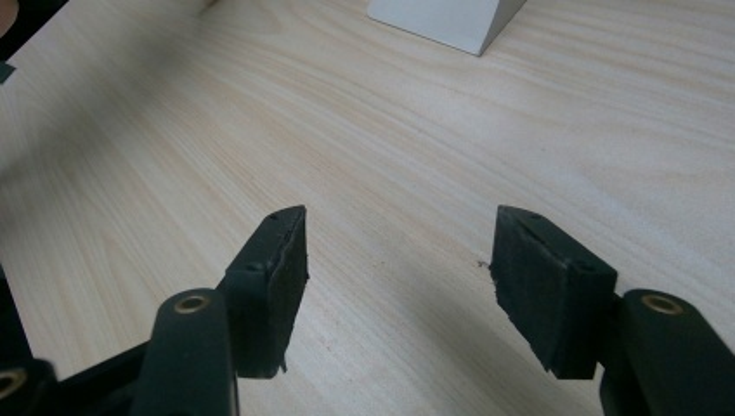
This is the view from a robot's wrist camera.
**Distance from camera: which is greater, the point at <439, 290> or the point at <73, 37>?**
the point at <73, 37>

**How far is the point at <375, 170> from where the picture was taken?**
0.181 m

**How far back from the point at <656, 101> is the point at <455, 23> along the optical axis?**
0.050 m

**What's the range from the camera to the point at <380, 189>?**
0.176 m

**I want to know how far the point at <416, 134> is from the camera.**
0.181 m

